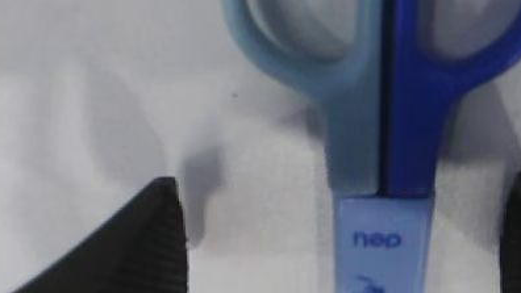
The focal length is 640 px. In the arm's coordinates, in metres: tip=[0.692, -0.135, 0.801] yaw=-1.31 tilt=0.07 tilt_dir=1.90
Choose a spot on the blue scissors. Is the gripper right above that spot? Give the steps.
Blue scissors: pixel (383, 124)
Going straight down, the gripper lands at: (340, 192)
Gap right in the picture ≈ 0.008 m
Gap up in the picture ≈ 0.017 m
Picture right, in the arm's axes = (cos(yaw), sin(yaw)) = (cos(-1.31), sin(-1.31)) = (0.258, -0.966)
Picture up, in the arm's axes = (-sin(yaw), cos(yaw)) = (0.966, 0.258)
Move = gap right × picture right + gap up × picture up = 0.008 × (0.258, -0.966) + 0.017 × (0.966, 0.258) = (0.018, -0.003) m
New position = tip + move = (0.692, -0.135) + (0.018, -0.003) = (0.710, -0.138) m
Distance to move = √(0.018² + (-0.003)²) = 0.018 m
Lined up (within 0.02 m)? 0.018 < 0.02, so yes
